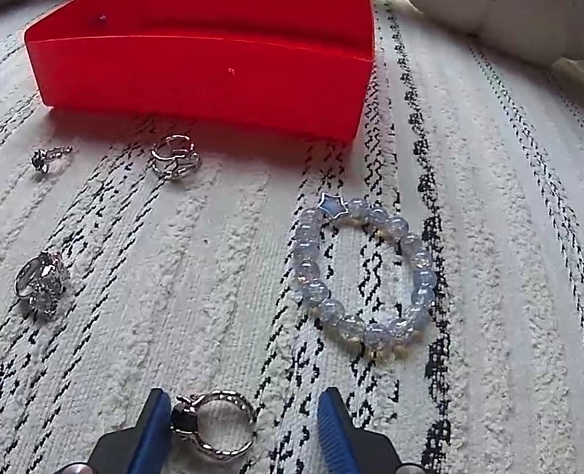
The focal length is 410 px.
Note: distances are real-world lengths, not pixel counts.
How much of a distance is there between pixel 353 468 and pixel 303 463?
0.135 feet

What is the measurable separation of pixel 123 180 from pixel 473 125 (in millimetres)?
233

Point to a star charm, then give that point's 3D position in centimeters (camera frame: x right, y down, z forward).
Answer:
(333, 207), at (1.8, -1.3, 18.4)

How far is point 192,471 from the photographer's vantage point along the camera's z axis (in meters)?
0.11

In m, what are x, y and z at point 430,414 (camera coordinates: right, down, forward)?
(0.051, 0.061, 0.131)

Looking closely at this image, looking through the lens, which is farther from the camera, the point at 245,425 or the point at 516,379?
the point at 516,379

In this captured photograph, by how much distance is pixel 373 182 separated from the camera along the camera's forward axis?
20.9 cm

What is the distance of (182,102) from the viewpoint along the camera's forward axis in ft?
0.72

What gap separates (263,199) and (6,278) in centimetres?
12.3

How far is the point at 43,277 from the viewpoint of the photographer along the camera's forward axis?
141mm

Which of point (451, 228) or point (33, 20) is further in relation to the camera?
point (33, 20)

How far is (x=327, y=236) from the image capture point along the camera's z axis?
0.18m

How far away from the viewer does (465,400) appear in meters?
0.14

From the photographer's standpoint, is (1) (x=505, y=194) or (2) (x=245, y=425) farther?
(1) (x=505, y=194)

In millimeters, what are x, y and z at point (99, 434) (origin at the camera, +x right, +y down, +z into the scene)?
(-62, 63, 111)

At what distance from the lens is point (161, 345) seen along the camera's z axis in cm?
13.6

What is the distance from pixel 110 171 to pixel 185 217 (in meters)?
0.06

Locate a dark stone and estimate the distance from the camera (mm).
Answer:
(220, 423), 121 mm

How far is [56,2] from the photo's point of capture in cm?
42.2
